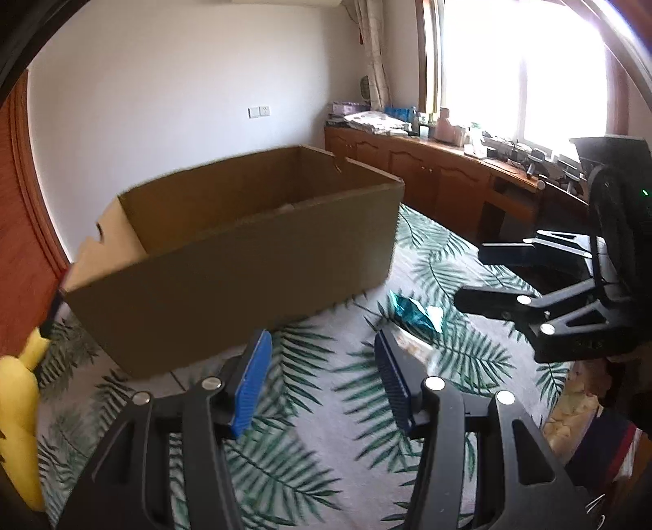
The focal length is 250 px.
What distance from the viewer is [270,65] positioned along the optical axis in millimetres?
1446

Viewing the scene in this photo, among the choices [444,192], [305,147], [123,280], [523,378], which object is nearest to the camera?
[123,280]

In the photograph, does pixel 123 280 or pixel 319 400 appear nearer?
pixel 123 280

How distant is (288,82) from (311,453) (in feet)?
7.336

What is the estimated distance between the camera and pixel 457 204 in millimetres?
1204

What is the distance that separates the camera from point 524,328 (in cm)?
9.8

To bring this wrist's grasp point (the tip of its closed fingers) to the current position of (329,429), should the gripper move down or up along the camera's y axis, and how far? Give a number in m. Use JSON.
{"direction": "down", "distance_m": 0.085}

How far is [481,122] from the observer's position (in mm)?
1237

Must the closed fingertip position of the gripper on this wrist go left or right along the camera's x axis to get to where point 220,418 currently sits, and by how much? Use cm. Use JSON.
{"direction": "left", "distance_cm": 3.2}

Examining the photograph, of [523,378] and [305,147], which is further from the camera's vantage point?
[305,147]

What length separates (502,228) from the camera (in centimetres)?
126.9

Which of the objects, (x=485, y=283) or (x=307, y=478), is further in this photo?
(x=485, y=283)

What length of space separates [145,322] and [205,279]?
0.207 feet

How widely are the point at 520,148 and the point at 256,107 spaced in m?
1.882

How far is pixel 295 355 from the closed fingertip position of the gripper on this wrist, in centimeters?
9.9

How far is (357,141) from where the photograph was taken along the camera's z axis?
1.713 metres

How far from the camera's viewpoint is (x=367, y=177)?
0.256 m

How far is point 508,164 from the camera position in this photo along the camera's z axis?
3.331 ft

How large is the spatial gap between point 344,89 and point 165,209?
224.6 centimetres

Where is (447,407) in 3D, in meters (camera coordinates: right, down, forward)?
(0.038, 0.042, 0.061)

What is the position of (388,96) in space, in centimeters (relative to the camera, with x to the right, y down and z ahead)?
(52.3, -142.3, 162.9)

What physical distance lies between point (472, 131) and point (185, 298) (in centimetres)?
157.2

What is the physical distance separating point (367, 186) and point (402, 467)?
268 mm

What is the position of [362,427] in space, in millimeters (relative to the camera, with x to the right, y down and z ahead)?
(29, 118, 162)

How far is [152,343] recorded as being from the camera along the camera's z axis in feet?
0.543

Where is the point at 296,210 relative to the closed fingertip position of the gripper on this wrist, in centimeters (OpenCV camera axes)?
(-1.9, -7.7, 4.0)

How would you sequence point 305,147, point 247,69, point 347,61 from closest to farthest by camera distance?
1. point 305,147
2. point 247,69
3. point 347,61
